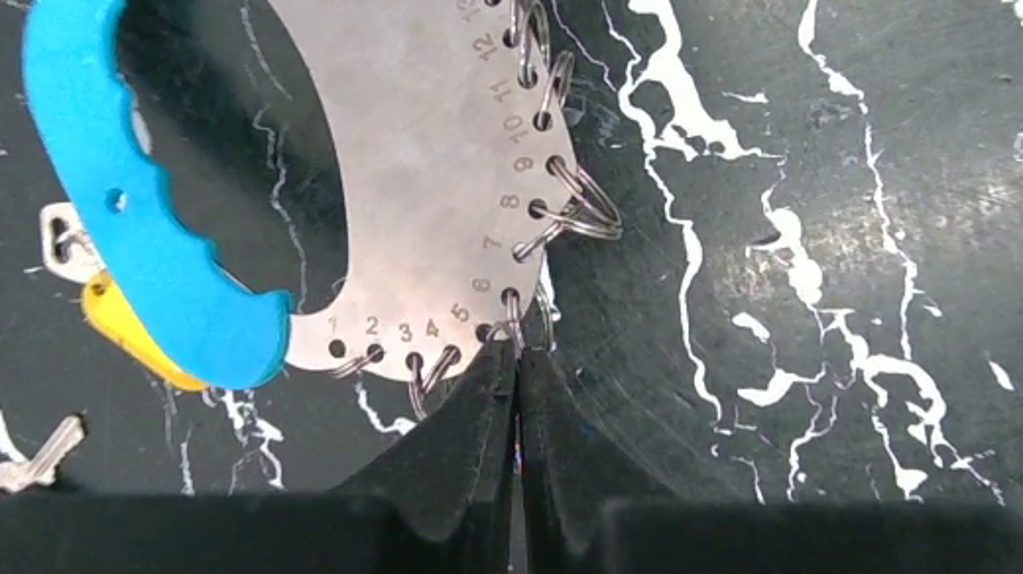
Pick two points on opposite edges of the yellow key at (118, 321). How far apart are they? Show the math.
Physical span: about 4.4 cm
Edges: (84, 283), (180, 390)
Span in the image = sqrt((180 - 84)^2 + (390 - 283)^2) = 144 px
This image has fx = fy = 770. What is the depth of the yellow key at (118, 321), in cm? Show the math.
Depth = focal length * physical span / span in the image = 770 * 4.4 / 144 = 23.5 cm
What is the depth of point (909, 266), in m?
0.205
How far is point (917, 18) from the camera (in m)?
0.186
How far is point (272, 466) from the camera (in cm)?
25.5
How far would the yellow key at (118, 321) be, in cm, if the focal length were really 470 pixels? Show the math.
Depth = focal length * physical span / span in the image = 470 * 4.4 / 144 = 14.4 cm
